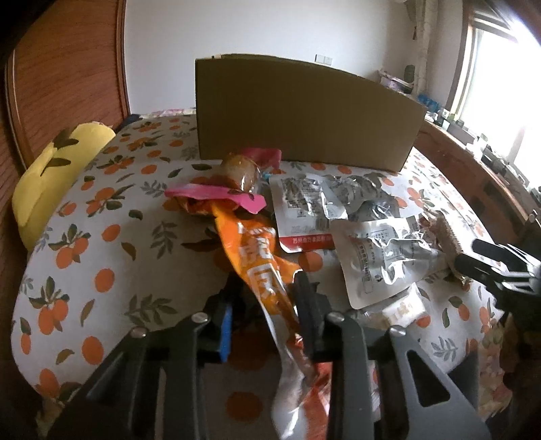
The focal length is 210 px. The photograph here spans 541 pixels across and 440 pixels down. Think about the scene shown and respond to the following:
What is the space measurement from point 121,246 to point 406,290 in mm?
239

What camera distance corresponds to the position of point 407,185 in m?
0.264

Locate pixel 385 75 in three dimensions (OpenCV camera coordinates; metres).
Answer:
(1.182, -1.510, 1.456)

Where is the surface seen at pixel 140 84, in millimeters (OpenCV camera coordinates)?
(-1240, -1348, 1373)

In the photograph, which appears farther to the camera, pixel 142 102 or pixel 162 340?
pixel 142 102

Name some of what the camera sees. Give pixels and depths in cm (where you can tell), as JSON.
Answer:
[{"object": "yellow cushion", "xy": [51, 173]}, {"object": "orange snack packet", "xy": [257, 261], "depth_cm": 11.3}, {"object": "pink-wrapped brown snack", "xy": [240, 173], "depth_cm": 17.2}, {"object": "brown cardboard box", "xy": [304, 112], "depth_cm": 20.3}]

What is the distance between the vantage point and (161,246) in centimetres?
14.8

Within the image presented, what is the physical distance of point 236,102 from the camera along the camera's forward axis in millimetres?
186

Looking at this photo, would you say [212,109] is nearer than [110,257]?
No

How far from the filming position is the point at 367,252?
5.48 inches

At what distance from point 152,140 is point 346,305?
0.332 metres

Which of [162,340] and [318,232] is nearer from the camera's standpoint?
[162,340]

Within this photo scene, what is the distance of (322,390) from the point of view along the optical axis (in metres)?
0.080

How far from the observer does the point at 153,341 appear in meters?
0.063

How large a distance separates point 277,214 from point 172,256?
3.36 inches

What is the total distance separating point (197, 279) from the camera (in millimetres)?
134

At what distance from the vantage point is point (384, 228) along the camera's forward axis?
0.536 ft

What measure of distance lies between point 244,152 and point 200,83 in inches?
3.50
